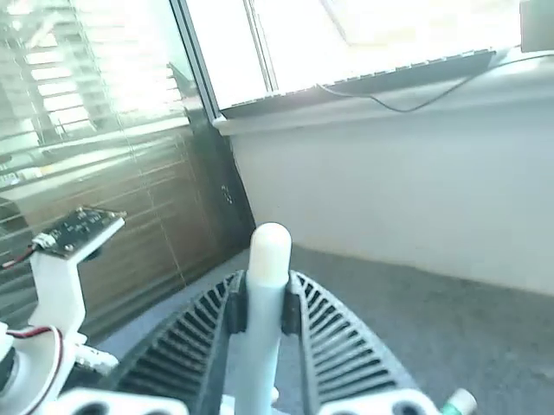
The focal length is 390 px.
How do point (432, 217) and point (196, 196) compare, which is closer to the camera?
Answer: point (432, 217)
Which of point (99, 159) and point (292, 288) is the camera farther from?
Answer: point (99, 159)
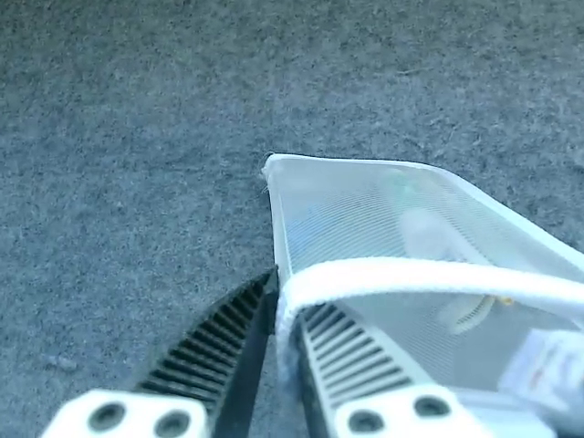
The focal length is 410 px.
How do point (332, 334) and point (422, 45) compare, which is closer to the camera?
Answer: point (332, 334)
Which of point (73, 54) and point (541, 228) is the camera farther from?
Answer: point (73, 54)
